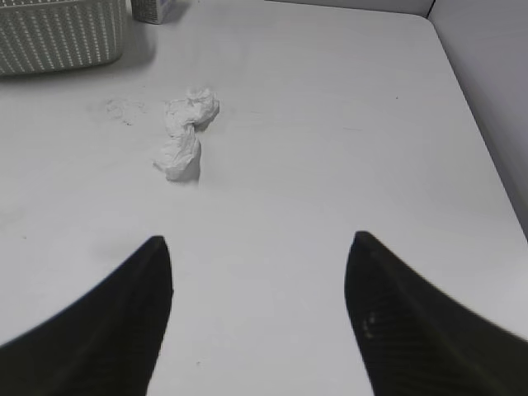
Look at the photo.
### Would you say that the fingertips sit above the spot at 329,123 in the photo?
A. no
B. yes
A

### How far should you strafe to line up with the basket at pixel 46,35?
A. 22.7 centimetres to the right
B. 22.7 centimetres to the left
B

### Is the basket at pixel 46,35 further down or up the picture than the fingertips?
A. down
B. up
B

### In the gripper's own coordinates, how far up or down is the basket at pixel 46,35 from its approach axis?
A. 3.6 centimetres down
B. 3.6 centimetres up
B

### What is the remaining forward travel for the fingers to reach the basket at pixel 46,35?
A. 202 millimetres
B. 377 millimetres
B

